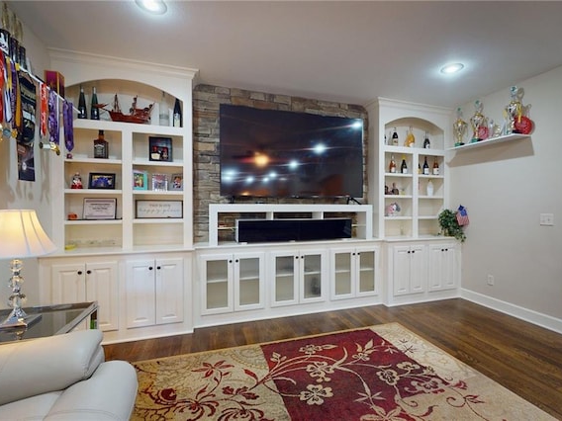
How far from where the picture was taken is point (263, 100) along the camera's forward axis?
3273mm

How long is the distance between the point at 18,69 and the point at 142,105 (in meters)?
1.34

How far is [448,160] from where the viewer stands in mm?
3880

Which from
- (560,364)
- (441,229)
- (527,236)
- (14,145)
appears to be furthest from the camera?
(441,229)

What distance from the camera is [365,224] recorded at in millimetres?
3486

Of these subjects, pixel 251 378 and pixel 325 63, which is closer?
pixel 251 378

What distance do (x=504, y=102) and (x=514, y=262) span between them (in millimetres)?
1880

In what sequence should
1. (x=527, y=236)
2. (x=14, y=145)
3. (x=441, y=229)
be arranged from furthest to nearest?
(x=441, y=229) > (x=527, y=236) > (x=14, y=145)

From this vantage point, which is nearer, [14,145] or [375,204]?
[14,145]

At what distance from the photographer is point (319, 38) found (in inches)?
85.4

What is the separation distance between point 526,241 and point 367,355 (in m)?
2.31

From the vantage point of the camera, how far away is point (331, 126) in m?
3.38

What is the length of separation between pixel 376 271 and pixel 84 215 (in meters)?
3.37

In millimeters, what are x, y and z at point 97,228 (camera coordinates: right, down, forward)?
(-1894, 189, 2644)

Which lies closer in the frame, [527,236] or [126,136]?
[126,136]

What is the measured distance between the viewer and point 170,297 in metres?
2.53

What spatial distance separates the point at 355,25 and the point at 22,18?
8.12 feet

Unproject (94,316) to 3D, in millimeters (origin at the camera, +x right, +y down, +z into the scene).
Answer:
(-1313, 747, 1803)

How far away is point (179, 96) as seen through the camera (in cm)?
263

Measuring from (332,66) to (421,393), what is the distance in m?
2.81

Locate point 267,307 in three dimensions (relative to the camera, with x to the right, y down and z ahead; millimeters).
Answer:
(-157, 1095, 2961)

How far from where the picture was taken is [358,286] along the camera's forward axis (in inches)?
132

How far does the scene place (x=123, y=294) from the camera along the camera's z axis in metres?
2.39
